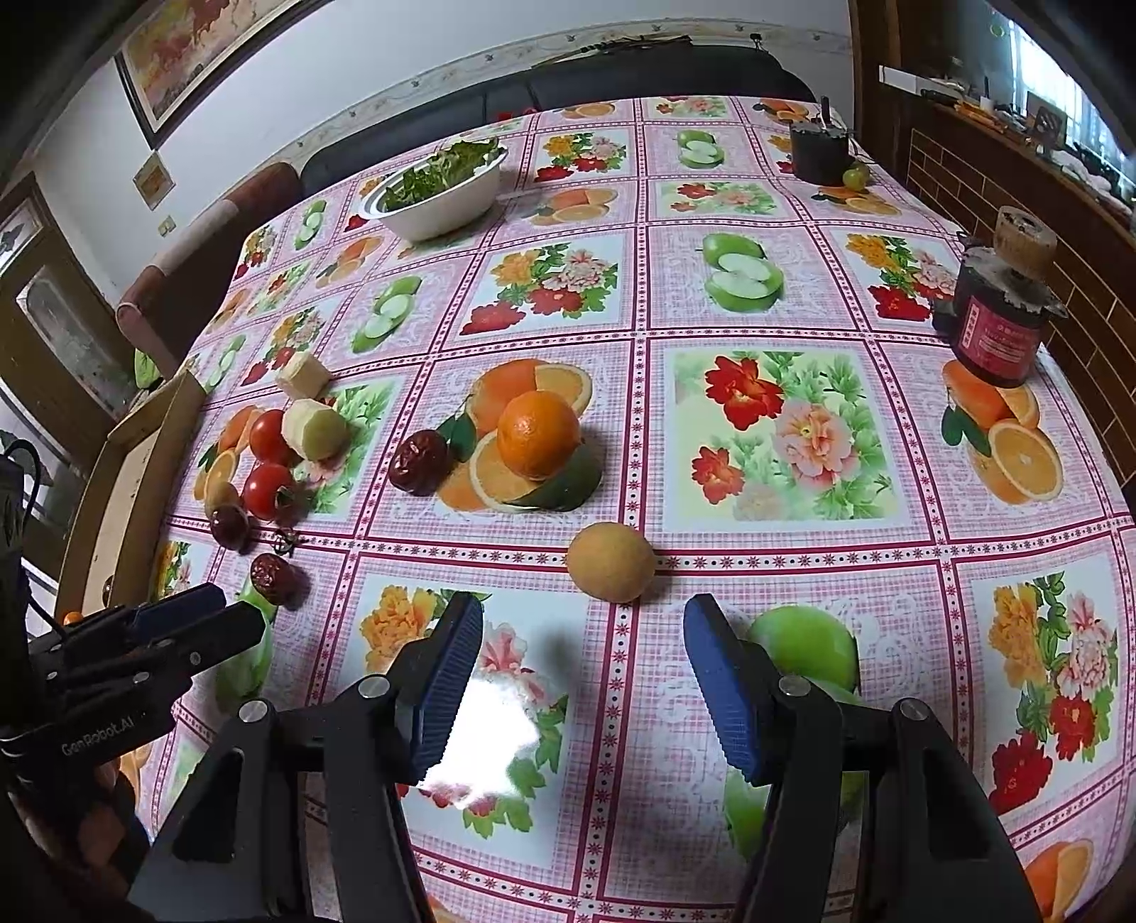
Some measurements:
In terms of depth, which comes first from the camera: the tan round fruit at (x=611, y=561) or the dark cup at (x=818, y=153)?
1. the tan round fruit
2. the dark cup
1
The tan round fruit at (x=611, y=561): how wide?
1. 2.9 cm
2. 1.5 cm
1
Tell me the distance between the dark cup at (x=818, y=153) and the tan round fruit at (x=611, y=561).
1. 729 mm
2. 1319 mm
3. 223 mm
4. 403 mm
4
